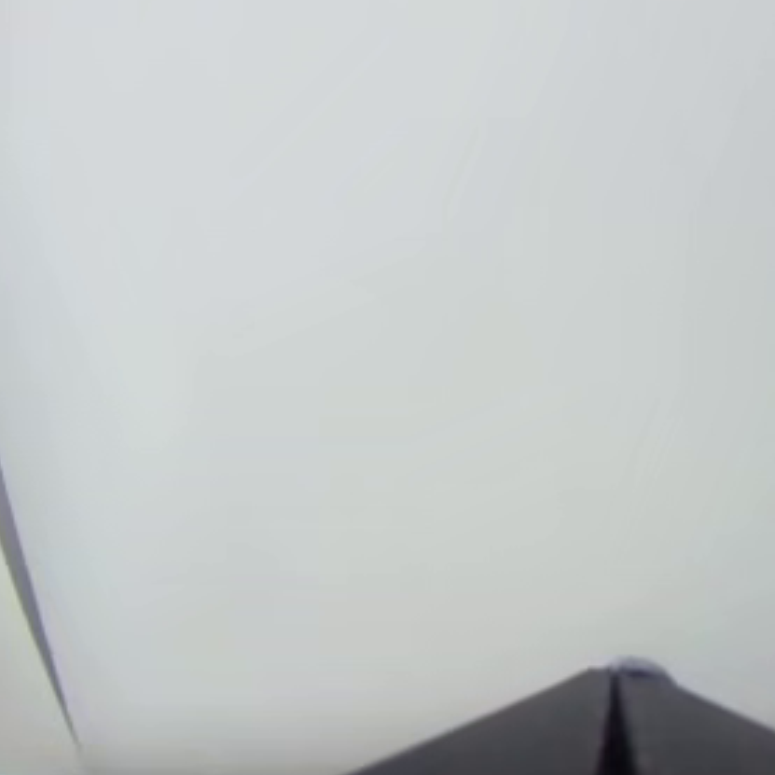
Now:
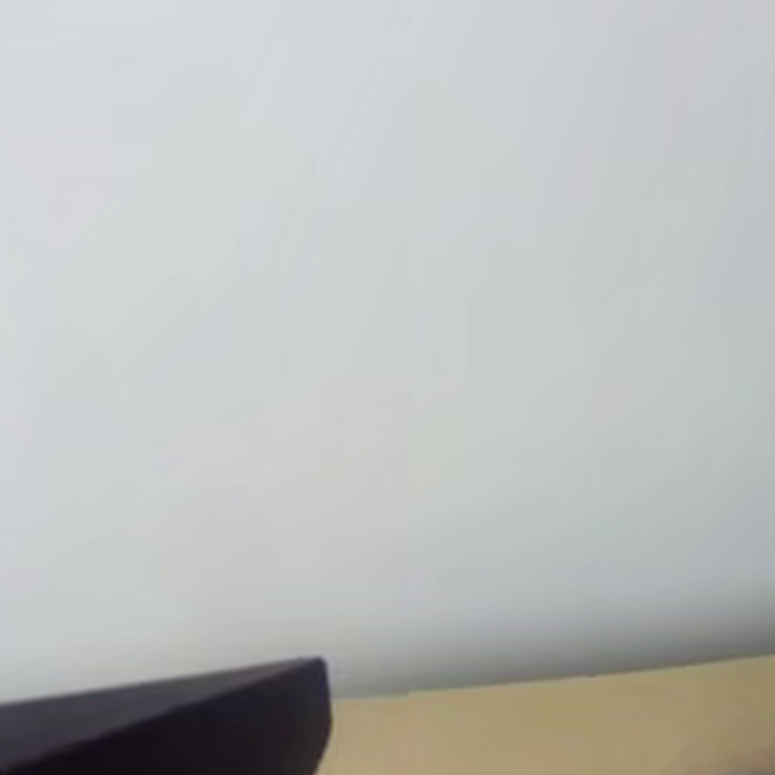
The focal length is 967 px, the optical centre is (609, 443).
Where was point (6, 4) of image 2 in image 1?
[201, 50]
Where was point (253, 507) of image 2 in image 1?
[418, 587]
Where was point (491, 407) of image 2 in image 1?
[677, 506]
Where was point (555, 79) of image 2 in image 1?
[767, 173]
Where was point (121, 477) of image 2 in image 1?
[282, 542]
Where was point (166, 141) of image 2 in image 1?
[360, 205]
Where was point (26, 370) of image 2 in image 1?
[193, 423]
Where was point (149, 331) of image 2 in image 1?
[327, 397]
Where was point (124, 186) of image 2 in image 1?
[313, 246]
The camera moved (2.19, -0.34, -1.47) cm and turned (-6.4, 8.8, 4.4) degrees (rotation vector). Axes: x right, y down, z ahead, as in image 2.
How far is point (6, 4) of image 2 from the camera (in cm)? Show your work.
Same point in image 1: (201, 50)
Lens distortion: too large to triangulate
Estimated depth: about 43.5 cm
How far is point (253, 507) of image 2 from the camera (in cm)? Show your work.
Same point in image 1: (418, 587)
Lens distortion: too large to triangulate
Estimated depth: about 55.1 cm
